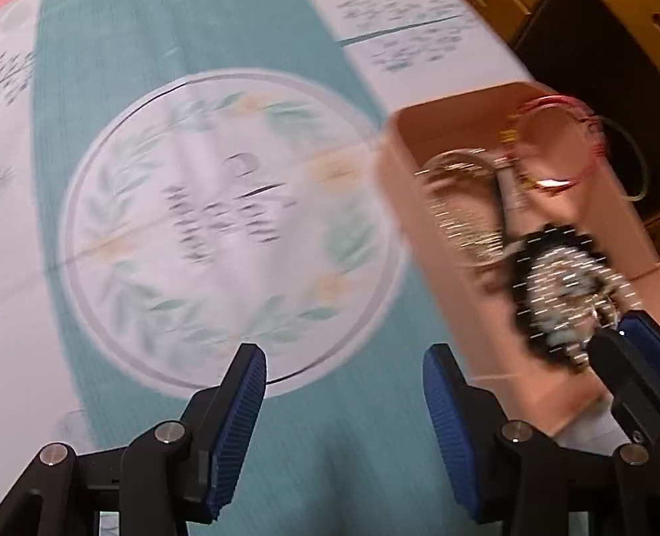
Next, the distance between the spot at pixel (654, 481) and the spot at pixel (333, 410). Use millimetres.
162 millimeters
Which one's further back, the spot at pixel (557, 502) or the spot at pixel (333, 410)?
The spot at pixel (333, 410)
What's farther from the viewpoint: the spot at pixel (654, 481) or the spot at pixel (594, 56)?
The spot at pixel (594, 56)
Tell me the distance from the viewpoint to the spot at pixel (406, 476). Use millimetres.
193 millimeters
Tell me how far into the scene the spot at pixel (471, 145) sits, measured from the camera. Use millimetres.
245 millimeters
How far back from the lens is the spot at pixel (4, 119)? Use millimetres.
223 millimeters
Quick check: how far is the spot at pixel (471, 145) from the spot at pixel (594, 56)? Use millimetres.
868 millimeters
